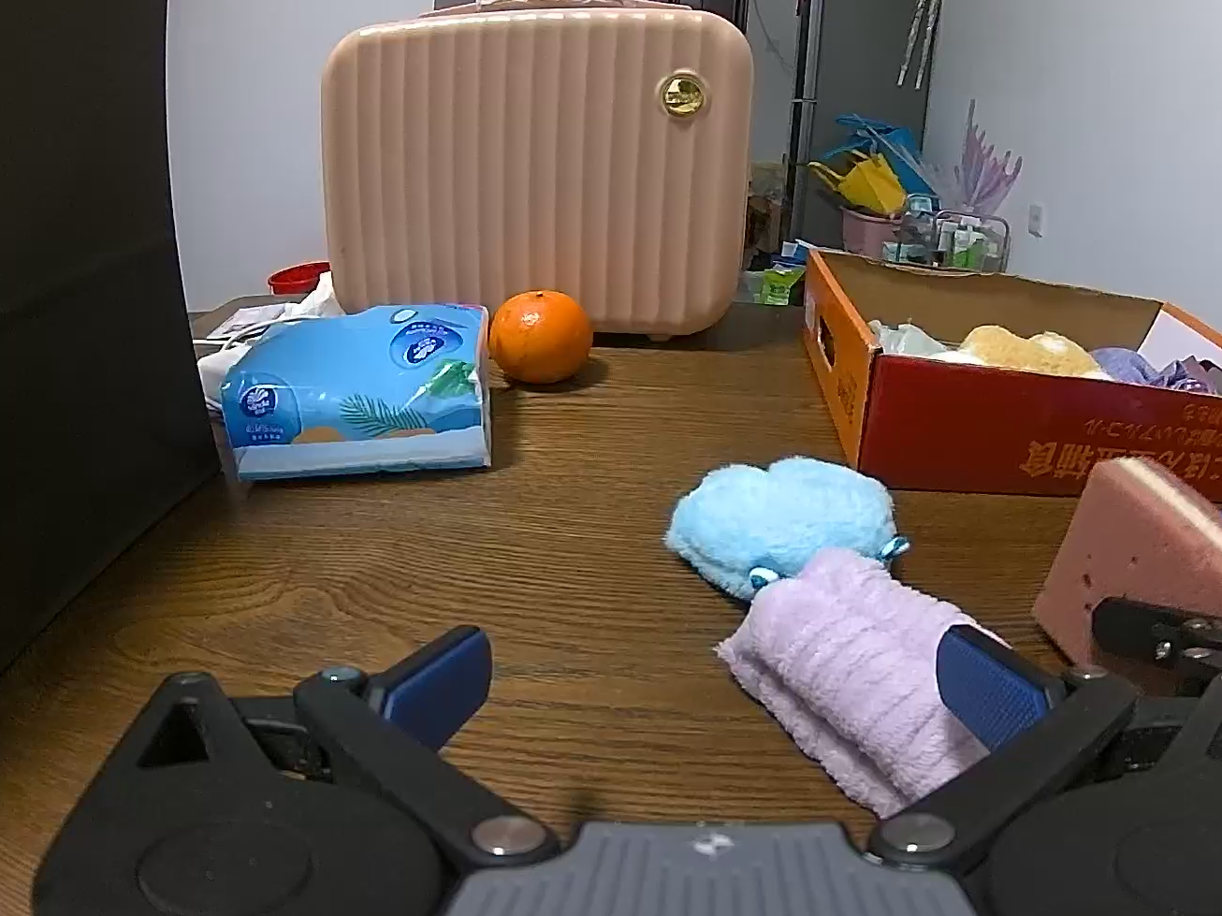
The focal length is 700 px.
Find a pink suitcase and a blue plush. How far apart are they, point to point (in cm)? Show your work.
Pink suitcase: at (514, 143), depth ≈ 40.9 cm
Blue plush: at (748, 528), depth ≈ 24.9 cm
Difference in the image plane ≈ 27.0 cm
Depth difference = 40.9 − 24.9 = 16.0 cm
Total distance = √(difference in the image plane² + depth difference²) = √(27.0² + 16.0²) = 31.4 cm
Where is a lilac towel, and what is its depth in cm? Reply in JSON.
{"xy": [836, 646], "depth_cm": 18.0}
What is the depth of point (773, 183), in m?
4.25
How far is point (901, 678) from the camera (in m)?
0.17
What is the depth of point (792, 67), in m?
4.10
